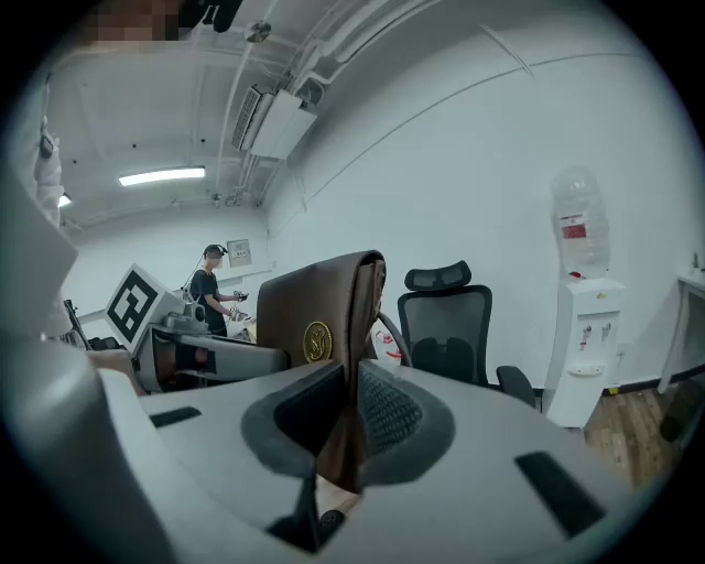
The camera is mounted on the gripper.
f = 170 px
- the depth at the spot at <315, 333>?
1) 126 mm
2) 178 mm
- 1
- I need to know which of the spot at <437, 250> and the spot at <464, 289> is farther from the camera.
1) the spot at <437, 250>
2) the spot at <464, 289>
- 1
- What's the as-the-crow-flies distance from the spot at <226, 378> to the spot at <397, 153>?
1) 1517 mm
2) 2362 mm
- 1
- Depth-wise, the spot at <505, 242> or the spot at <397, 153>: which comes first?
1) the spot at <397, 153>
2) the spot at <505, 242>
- 2
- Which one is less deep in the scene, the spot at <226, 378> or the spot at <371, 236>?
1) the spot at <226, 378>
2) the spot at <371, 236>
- 1
